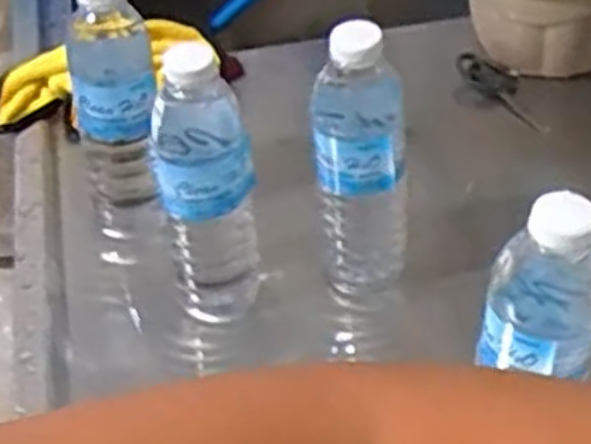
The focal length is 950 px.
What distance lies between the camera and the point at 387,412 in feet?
0.85

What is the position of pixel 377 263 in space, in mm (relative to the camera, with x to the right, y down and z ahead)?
(59, 30, 684)

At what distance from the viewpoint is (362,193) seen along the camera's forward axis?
0.63 meters

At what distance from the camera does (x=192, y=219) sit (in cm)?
61.9

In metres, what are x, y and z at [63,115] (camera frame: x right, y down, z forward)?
(-0.201, -0.091, 0.827)

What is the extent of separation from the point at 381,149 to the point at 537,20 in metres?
0.29

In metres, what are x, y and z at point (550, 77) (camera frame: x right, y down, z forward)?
(0.228, -0.129, 0.868)

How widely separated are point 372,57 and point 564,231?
183 mm

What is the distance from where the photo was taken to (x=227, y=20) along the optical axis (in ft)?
4.54

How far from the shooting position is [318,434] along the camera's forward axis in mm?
250

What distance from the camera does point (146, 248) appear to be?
2.490ft

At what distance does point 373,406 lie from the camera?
10.22 inches

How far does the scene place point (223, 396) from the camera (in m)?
0.26

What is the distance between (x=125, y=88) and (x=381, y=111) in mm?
175

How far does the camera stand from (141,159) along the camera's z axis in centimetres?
69.2
